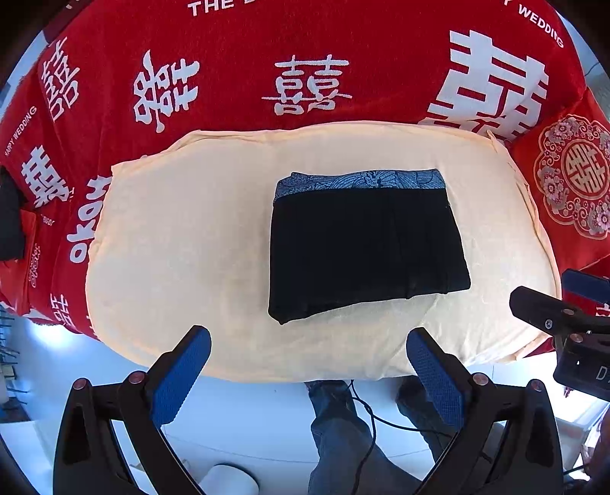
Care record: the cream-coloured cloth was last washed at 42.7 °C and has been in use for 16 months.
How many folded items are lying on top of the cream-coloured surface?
There is one folded item on the cream-coloured surface.
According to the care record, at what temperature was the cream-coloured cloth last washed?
The cream-coloured cloth was last washed at 42.7 °C.
The spot at pixel [479, 265] and the spot at pixel [168, 217]: how much farther off is the second one? In cm, please. Round it. Number only.
9
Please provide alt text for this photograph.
A black cloth item with a blue patterned edge lies neatly folded on a cream cloth, in front of a red covering with white characters.
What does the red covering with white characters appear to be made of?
Soft fabric
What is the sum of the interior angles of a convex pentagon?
The interior angles of a convex pentagon sum to 540 degrees.
Find out if the blue-grey patterned waistband at pixel [362, 181] is farther than 60 centimeters from the camera
Write 1 for yes and 0 for no.
0
